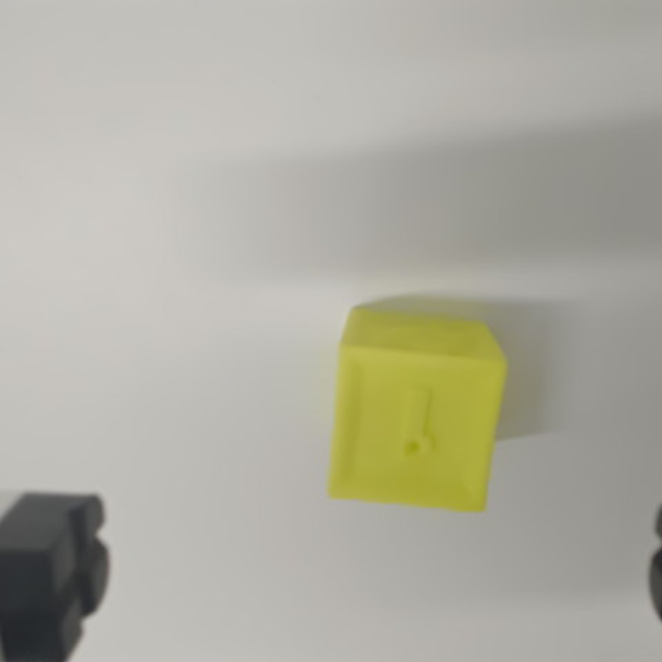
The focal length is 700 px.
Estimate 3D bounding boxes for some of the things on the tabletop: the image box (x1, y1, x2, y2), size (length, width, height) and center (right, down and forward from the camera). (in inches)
1. yellow cube: [330, 308, 506, 510], [2.2, 2.1, 2.0], [1.2, 1.0, 9.9] in

